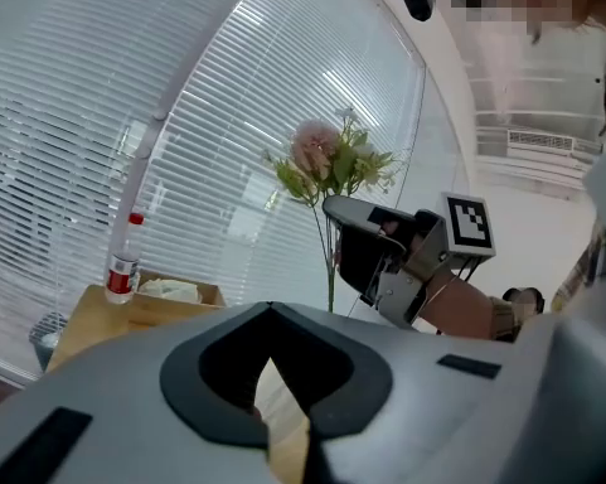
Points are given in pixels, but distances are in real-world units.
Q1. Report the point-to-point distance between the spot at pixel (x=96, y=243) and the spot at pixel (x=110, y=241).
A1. They're about 4.0 cm apart.

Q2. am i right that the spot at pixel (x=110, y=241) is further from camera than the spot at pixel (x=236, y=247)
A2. Nope

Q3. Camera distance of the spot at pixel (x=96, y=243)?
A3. Looks like 29.7 cm.

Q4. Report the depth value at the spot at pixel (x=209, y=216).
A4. I'd estimate 47.0 cm.

